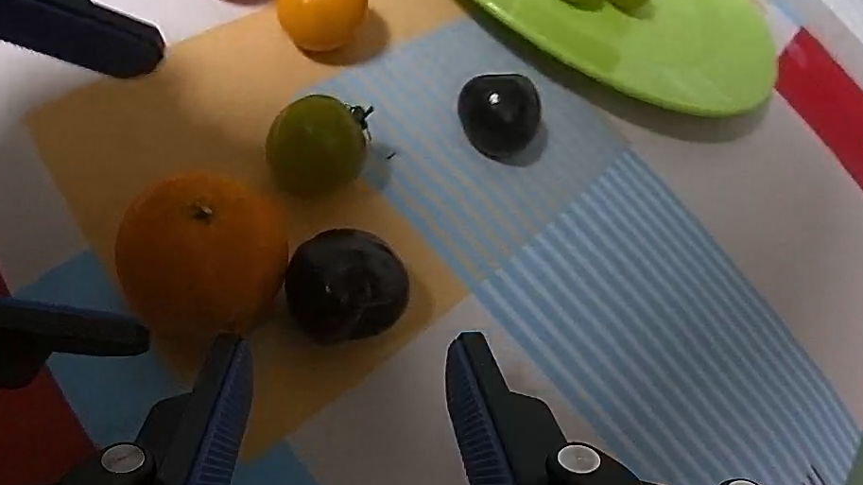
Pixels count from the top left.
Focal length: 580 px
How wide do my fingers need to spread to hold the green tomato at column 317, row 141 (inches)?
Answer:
Close to 1.1 inches.
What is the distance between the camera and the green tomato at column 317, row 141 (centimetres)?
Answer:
About 15.3 centimetres from the camera.
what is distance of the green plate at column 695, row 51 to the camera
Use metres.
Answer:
0.239 metres from the camera.
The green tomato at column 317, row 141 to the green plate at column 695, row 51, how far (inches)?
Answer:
Best guess: 8.0 inches.
